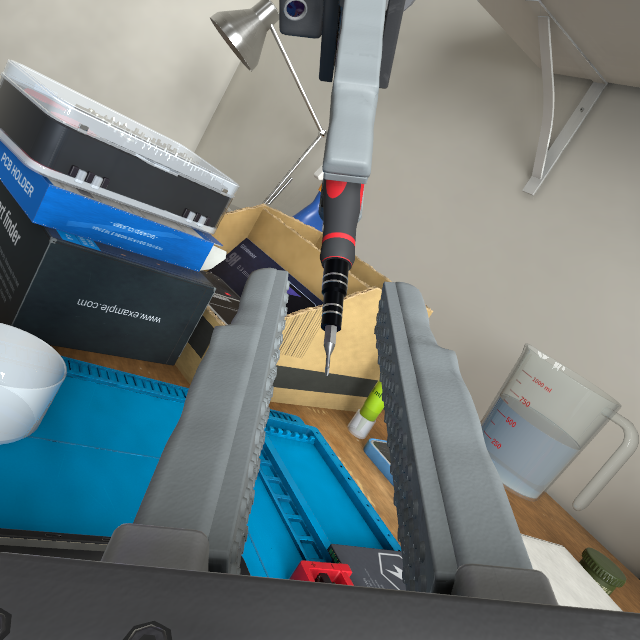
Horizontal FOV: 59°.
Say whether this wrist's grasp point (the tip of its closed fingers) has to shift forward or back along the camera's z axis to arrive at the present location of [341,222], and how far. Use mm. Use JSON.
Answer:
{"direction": "forward", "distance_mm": 43}

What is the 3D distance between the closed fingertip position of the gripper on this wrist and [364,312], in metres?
0.35

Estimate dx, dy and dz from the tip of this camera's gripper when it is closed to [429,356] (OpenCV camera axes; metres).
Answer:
(0.021, 0.014, -0.042)

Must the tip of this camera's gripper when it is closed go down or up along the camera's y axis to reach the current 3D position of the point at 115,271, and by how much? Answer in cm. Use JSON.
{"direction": "up", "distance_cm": 2.8}

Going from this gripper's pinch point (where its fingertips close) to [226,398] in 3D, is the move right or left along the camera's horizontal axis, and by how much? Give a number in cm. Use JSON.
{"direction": "left", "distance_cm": 2.1}

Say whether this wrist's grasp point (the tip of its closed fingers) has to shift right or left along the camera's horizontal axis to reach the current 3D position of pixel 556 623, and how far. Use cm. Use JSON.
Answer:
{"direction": "right", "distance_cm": 2.1}

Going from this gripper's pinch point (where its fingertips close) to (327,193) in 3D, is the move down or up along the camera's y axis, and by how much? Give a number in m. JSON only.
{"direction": "up", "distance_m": 0.043}

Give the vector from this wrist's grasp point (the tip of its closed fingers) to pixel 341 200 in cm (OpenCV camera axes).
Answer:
(0.4, -4.0, 4.7)

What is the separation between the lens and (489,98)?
101.5cm

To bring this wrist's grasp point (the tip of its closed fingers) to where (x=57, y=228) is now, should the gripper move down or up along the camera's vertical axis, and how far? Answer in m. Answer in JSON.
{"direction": "up", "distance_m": 0.054}

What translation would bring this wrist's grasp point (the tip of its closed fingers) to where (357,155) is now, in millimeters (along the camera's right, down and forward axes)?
(10, -55, 41)

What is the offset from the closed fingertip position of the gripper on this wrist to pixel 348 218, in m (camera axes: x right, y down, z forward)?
(0.007, -0.033, 0.045)

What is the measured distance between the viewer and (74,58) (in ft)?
5.88

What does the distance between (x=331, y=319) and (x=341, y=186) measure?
0.182 ft

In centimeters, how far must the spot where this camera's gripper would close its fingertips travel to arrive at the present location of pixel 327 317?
2.9

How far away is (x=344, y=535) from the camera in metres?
0.37

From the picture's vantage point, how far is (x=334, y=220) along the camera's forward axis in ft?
0.70

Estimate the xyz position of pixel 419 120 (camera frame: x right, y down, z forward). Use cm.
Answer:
(20.2, -40.4, 114.7)

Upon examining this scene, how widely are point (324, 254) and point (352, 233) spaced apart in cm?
1.4
